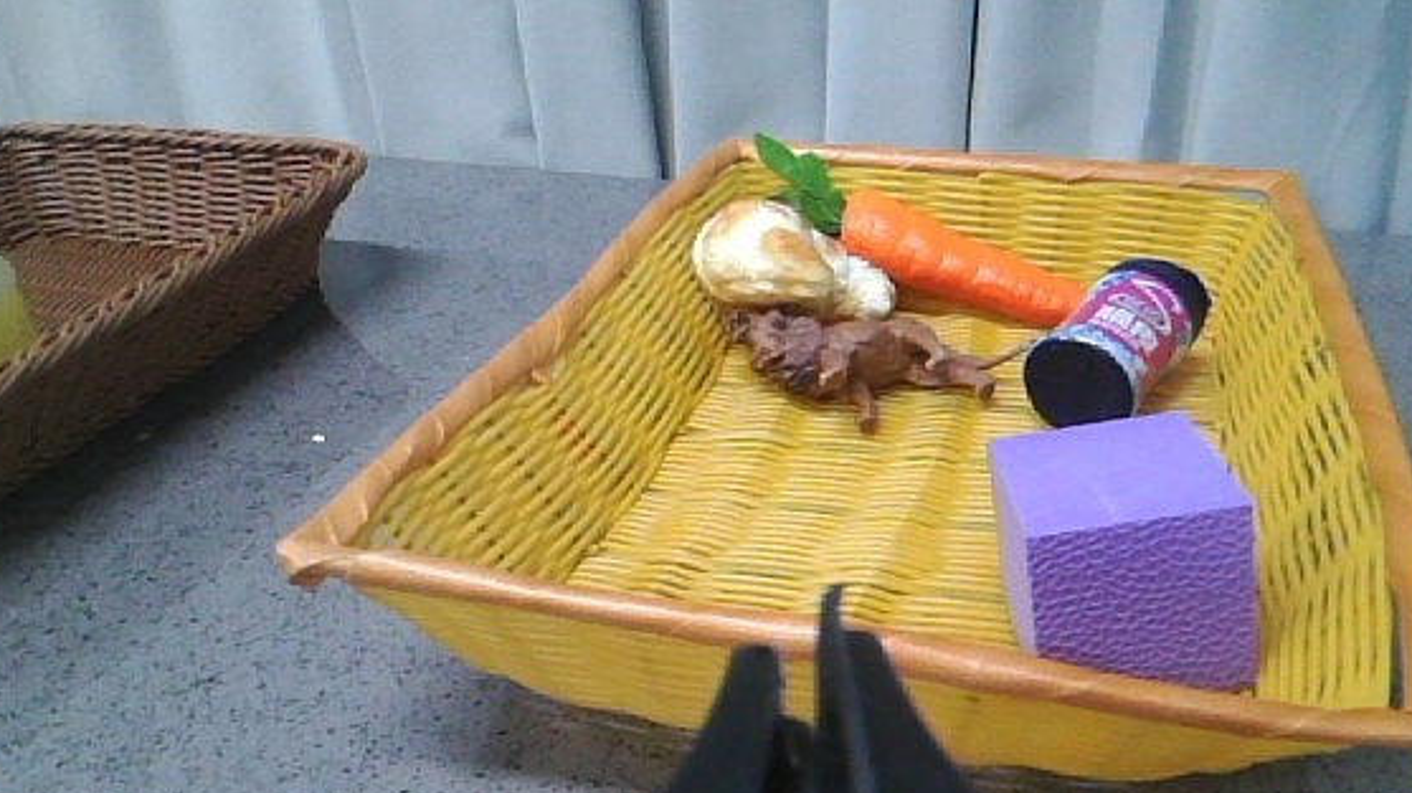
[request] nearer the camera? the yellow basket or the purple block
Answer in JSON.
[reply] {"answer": "purple block"}
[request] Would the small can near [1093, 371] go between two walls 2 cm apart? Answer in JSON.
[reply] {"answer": false}
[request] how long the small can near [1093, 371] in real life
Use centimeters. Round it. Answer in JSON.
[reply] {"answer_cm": 9}
